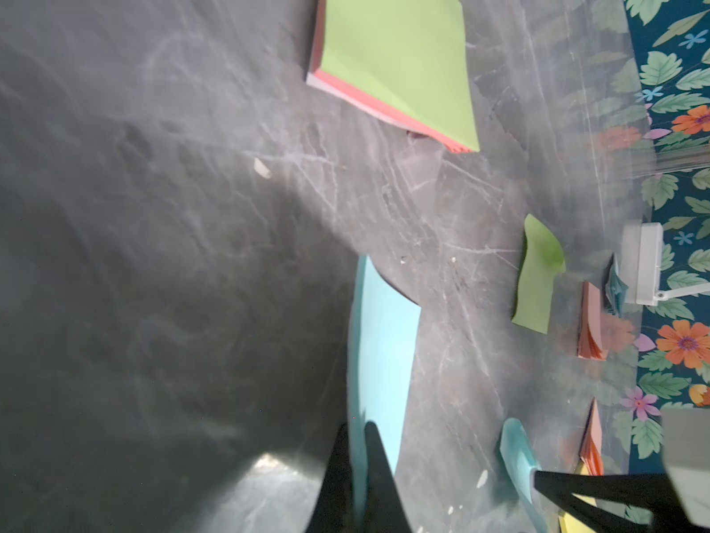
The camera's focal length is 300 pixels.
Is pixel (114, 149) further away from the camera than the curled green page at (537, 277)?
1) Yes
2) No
2) No
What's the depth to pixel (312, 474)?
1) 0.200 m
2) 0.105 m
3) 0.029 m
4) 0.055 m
2) 0.105 m
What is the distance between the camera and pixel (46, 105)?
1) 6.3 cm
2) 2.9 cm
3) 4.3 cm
1) 6.3 cm
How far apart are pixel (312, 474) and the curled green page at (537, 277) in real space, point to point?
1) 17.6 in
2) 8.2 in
2) 8.2 in
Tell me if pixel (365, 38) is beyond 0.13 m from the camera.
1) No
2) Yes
1) No
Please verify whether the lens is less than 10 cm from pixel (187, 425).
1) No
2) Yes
2) Yes
